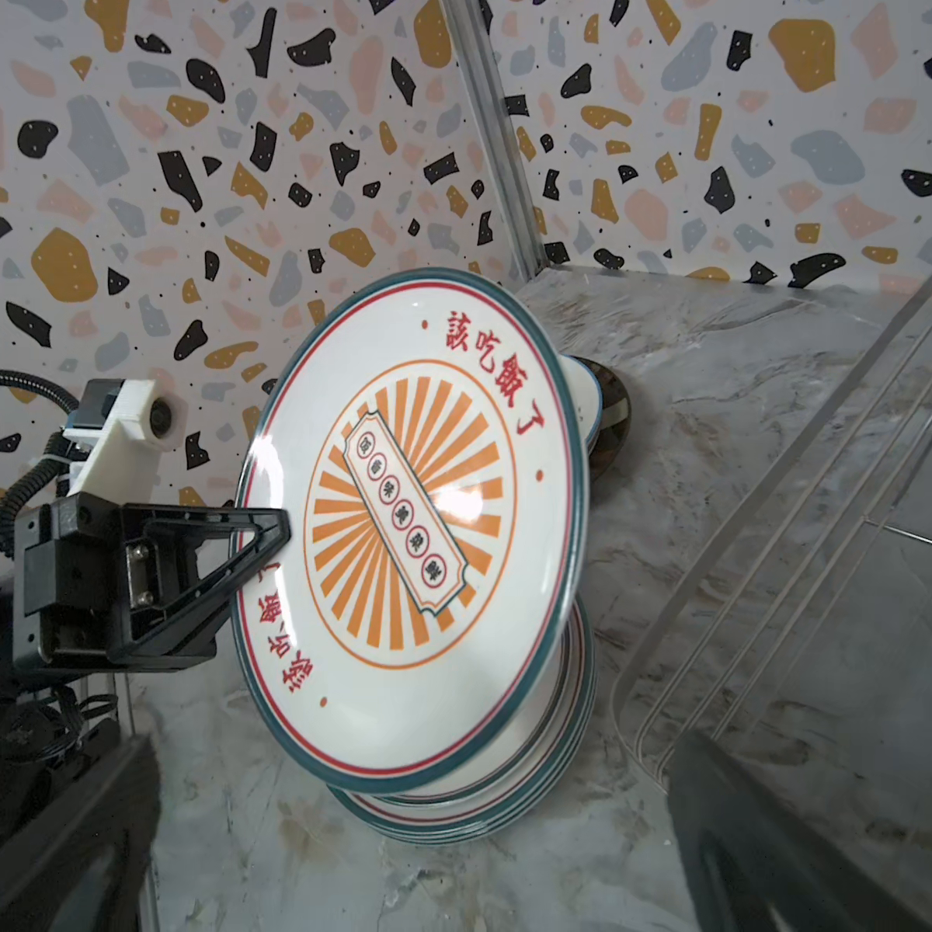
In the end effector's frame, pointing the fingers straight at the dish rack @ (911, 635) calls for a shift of 26.3 cm to the right and 11.3 cm down.
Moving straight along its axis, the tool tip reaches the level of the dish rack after 15.1 cm.
